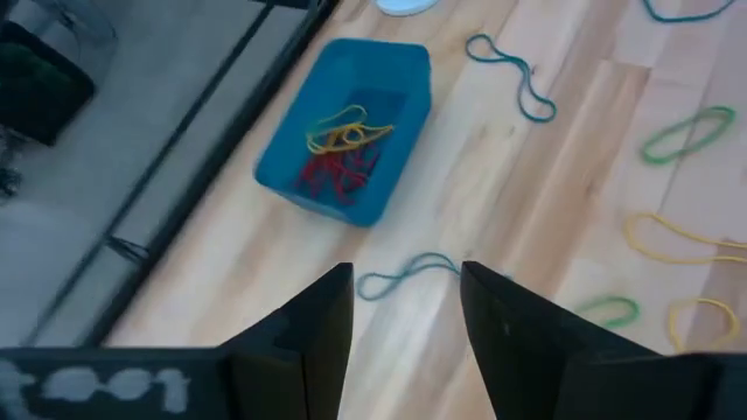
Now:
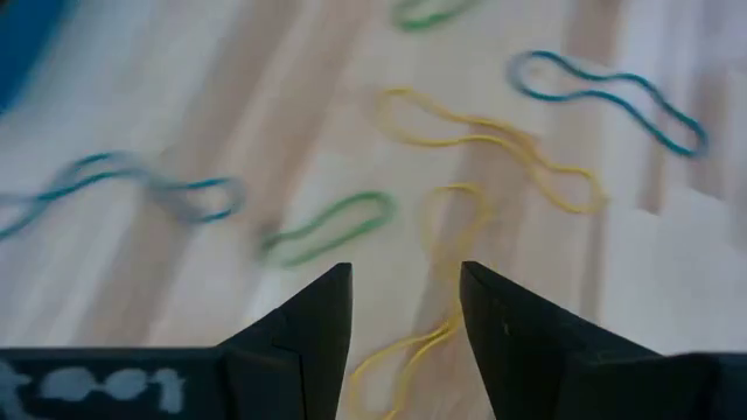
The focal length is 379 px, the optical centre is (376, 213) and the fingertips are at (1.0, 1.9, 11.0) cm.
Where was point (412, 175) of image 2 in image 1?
[658, 286]
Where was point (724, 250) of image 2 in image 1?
out of view
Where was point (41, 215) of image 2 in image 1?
[394, 288]
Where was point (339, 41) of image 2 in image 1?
[591, 175]
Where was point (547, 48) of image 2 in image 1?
out of view
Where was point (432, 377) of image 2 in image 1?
out of view
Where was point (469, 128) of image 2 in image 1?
[717, 249]
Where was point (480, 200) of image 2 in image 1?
[731, 315]
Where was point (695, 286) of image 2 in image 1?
out of view
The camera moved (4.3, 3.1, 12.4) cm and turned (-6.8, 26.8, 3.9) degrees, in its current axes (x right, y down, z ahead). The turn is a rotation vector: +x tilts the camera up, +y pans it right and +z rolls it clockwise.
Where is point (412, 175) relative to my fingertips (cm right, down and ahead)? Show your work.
Same point in image 1: (658, 286)
Lens distortion: small
With the camera's turn undone = (658, 286) rotated by (6.8, -26.8, -3.9) degrees = (442, 220)
Shift in y = 220 - 175 = 45 px
Pixels from centre = 220 - 213 = 7 px
Depth = (focal length * move down - pixels from centre * move ahead) / shift = (379 * 3.1 - 7 * 12.4) / 45 = (1174.9 - 86.8) / 45 = 1088.1 / 45 = 24.2 cm
Right of the camera = (x - centre x) * depth / focal length = (412 - 376) * 24.2 / 379 = 2.3 cm
Down from the camera = (y - centre y) * depth / focal length = (175 - 213) * 24.2 / 379 = -2.4 cm
From the fingertips = (right, down, depth) - fingertips = (2.3, -2.4, 24.2) - (1.0, 1.9, 11.0) = (1.3, -4.3, 13.2) cm
If I closed now, would that point be between the fingertips? no
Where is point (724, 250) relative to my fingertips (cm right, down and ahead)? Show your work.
Same point in image 1: out of view, so can't triangulate
Estimated depth ≈ 24.2 cm
Right of the camera ≈ 22.5 cm
Down from the camera ≈ 2.4 cm
From the fingertips = (right, down, depth) - fingertips = (22.5, 2.4, 24.2) - (1.0, 1.9, 11.0) = (21.5, 0.5, 13.2) cm
If I closed now, would that point be between the fingertips? no
